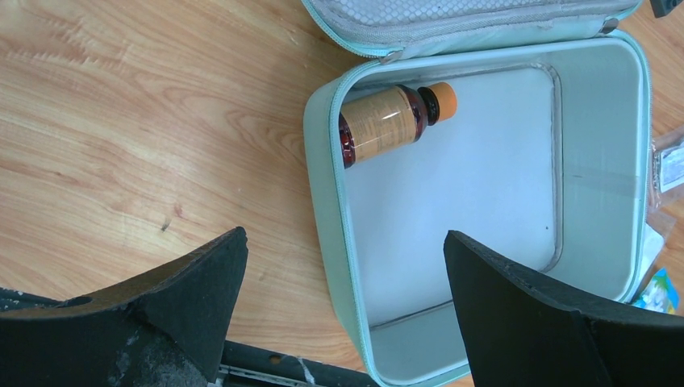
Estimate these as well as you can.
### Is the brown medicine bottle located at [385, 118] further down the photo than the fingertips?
no

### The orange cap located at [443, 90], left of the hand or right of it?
right

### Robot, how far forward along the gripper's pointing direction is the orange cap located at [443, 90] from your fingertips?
roughly 14.2 centimeters

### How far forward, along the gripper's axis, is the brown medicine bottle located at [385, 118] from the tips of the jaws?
roughly 10.9 centimeters

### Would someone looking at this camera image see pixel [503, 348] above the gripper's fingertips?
no

